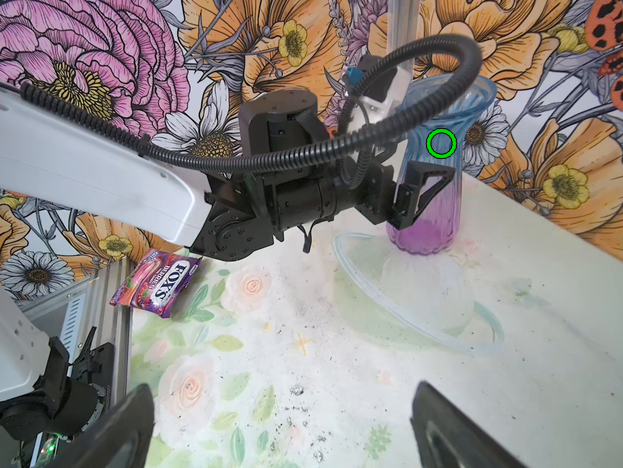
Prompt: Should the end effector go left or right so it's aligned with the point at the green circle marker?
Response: Right

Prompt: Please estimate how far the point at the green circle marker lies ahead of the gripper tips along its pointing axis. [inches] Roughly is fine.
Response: About 10 inches

